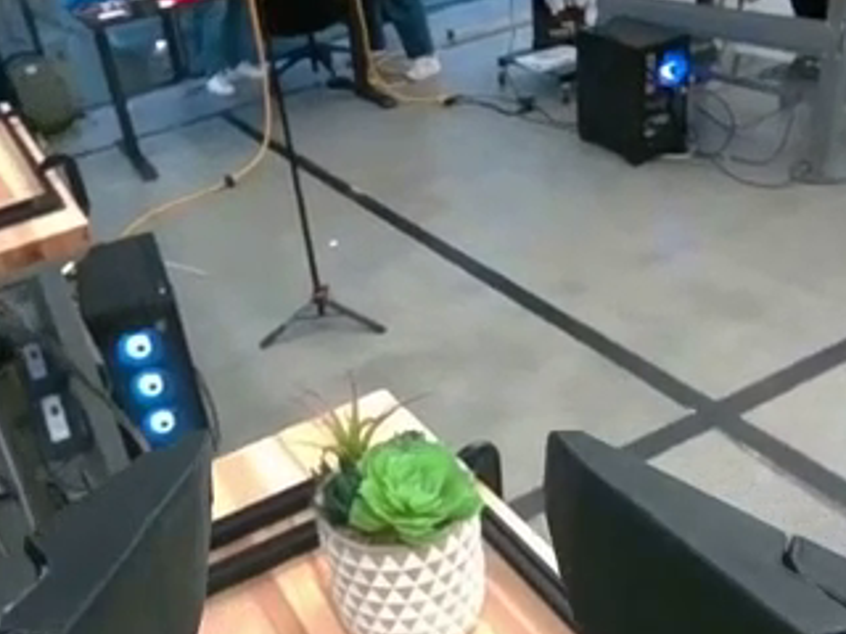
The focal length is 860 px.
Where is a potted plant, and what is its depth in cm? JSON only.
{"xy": [400, 505], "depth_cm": 65.0}
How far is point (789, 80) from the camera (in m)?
3.385
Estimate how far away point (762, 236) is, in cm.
295.0
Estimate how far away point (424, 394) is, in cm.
251.1
